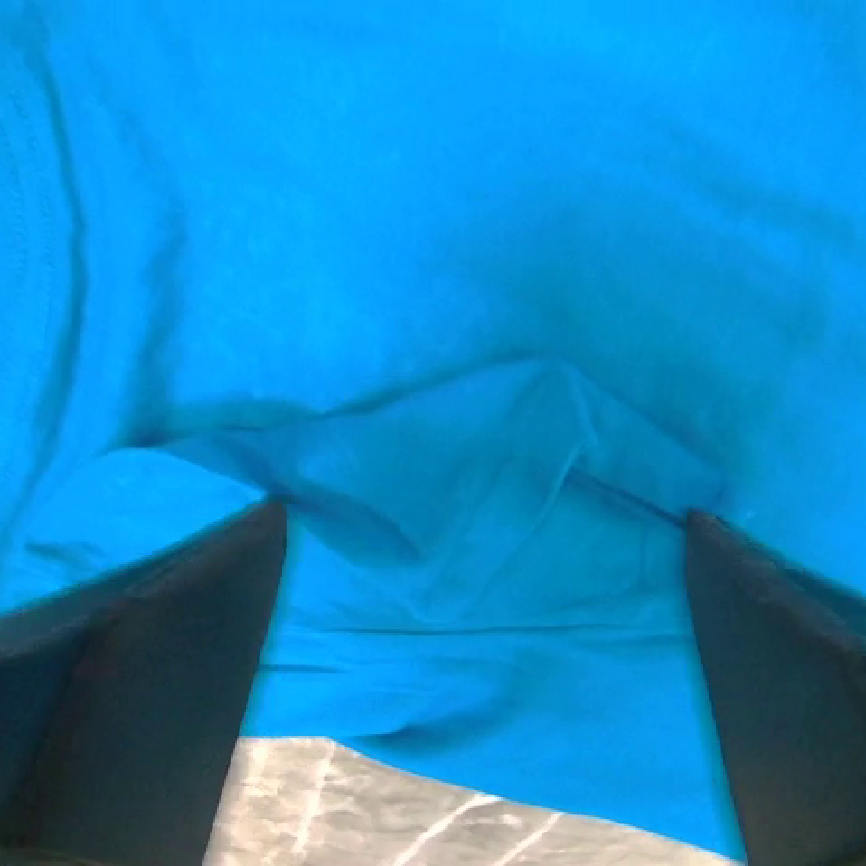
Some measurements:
Fingertips to the blue cloth located at (503, 282): how far?
A. 19 cm
B. 9 cm

B

